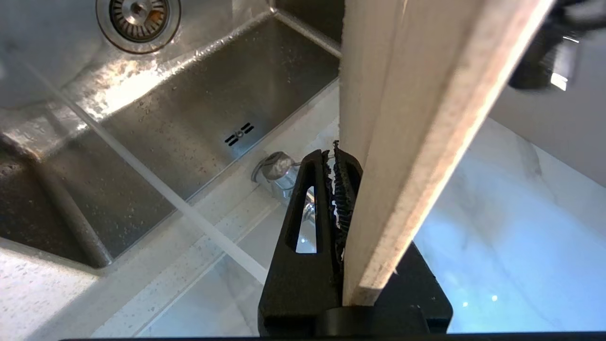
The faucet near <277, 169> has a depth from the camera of 0.430m.
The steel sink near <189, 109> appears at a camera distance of 0.486m.
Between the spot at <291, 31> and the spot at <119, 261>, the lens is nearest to the spot at <119, 261>.
